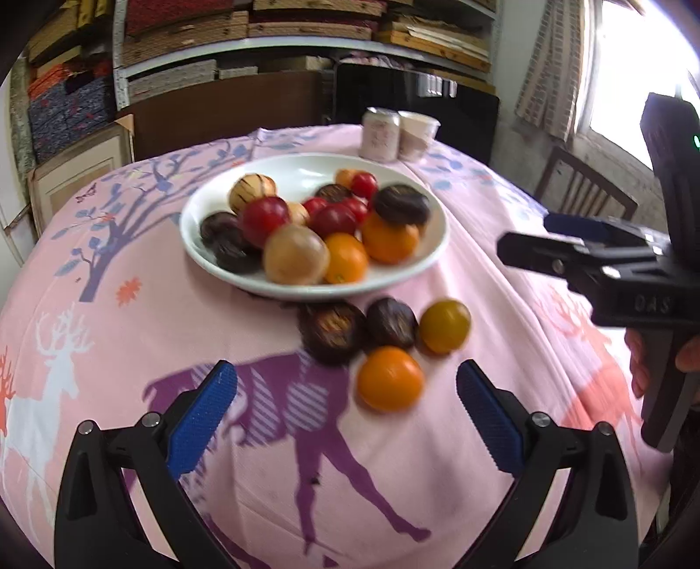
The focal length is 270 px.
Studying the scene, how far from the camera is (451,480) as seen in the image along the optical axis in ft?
0.375

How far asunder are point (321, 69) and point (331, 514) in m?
1.379

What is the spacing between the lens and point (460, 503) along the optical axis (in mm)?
104

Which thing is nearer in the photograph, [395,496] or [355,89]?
[395,496]

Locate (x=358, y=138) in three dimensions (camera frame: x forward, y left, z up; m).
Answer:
(0.507, -0.027, 0.318)

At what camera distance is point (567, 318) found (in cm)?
20.3

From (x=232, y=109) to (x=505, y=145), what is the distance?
1.480 metres

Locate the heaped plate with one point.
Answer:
[206,258]

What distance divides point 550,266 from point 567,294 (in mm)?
205

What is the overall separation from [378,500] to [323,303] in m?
0.126

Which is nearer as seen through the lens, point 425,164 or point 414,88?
point 425,164

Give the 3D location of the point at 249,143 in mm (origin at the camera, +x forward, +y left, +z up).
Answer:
(437, 184, 276)

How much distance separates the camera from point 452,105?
3.385 ft

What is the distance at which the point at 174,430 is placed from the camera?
0.197 ft

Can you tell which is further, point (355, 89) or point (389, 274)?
point (355, 89)

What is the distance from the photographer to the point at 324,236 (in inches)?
8.08

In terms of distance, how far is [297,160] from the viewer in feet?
1.063

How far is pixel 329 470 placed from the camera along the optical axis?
0.119m
